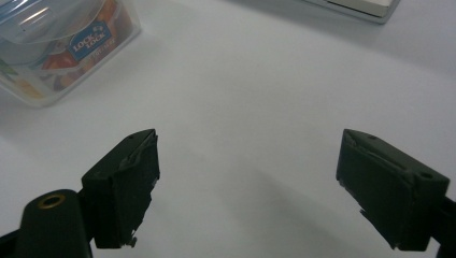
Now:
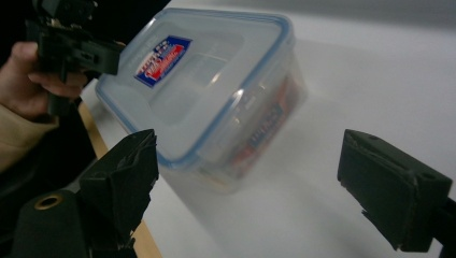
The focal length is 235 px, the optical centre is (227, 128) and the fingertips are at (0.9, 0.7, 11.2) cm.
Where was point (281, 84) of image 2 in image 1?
[107, 1]
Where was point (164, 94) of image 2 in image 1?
out of view
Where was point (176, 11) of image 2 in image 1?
out of view
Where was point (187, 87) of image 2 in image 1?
out of view
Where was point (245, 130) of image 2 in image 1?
[61, 29]
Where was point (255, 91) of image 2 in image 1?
out of view
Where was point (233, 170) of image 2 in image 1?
[50, 77]
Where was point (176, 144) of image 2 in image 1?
out of view
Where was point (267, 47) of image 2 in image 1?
out of view
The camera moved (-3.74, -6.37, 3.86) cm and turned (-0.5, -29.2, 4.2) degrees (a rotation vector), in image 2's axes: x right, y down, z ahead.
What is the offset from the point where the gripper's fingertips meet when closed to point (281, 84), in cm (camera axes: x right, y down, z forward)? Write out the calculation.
In image 1: (107, 1)
Lens distortion: small
Corrected for the turn = (107, 1) rotated by (0.5, 29.2, -4.2) degrees = (228, 17)
Shift in y = 17 - 84 = -67 px
Pixels from centre = 17 - 128 = -111 px
Depth = (focal length * move down - pixels from centre * move ahead) / shift = (235 * (-6.37) - (-111) * 3.86) / (-67) = (-1496.95 - (-428.46)) / (-67) = -1068.49 / (-67) = 15.9 cm
Right of the camera = (x - centre x) * depth / focal length = (281 - 227) * 15.9 / 235 = 3.7 cm
Down from the camera = (y - centre y) * depth / focal length = (84 - 128) * 15.9 / 235 = -3.0 cm
From the fingertips = (right, down, depth) - fingertips = (3.7, -3.0, 15.9) - (0.9, 0.7, 11.2) = (2.8, -3.7, 4.7) cm
Between the fingers? no
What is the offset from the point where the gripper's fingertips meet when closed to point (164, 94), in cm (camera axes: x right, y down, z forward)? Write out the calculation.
In image 1: out of view, so can't triangulate
Estimated depth ≈ 17.3 cm
Right of the camera = (x - centre x) * depth / focal length = (164 - 227) * 17.3 / 235 = -4.6 cm
Down from the camera = (y - centre y) * depth / focal length = (94 - 128) * 17.3 / 235 = -2.5 cm
From the fingertips = (right, down, depth) - fingertips = (-4.6, -2.5, 17.3) - (0.9, 0.7, 11.2) = (-5.5, -3.2, 6.1) cm
Between the fingers? no
